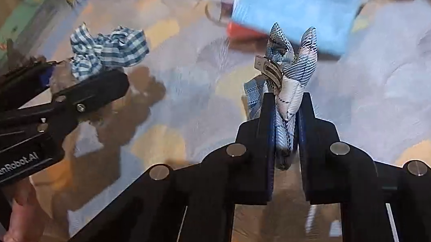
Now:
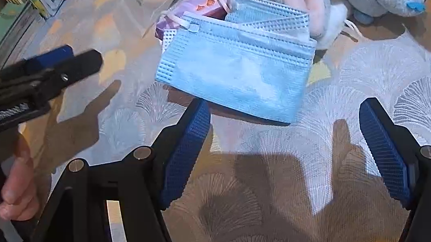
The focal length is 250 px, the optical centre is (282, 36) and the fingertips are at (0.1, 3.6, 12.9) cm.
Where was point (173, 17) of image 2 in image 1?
out of view
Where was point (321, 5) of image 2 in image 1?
out of view
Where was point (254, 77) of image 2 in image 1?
[315, 18]
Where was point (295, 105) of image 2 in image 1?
[346, 40]
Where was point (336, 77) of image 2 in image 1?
[372, 26]
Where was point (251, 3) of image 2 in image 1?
out of view
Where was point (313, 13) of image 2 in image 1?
out of view
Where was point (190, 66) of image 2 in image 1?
[263, 11]
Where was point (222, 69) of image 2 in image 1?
[289, 13]
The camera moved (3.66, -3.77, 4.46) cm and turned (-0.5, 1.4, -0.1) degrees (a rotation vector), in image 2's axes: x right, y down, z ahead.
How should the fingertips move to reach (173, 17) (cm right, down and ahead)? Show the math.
Match in image 1: out of view, so can't triangulate
Depth ~ 15.9 cm
Right of the camera ~ -7.4 cm
Down from the camera ~ -1.3 cm
Offset = (right, down, depth) - fingertips = (-7.4, -1.3, 15.9) - (0.1, 3.6, 12.9) = (-7.5, -4.9, 3.0) cm
Between the fingers? no
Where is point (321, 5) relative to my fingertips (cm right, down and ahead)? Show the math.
Match in image 1: out of view, so can't triangulate
Depth ~ 15.0 cm
Right of the camera = (x - centre x) * depth / focal length = (321 - 282) * 15.0 / 250 = 2.3 cm
Down from the camera = (y - centre y) * depth / focal length = (5 - 36) * 15.0 / 250 = -1.9 cm
Offset = (right, down, depth) - fingertips = (2.3, -1.9, 15.0) - (0.1, 3.6, 12.9) = (2.2, -5.5, 2.1) cm
Between the fingers? no
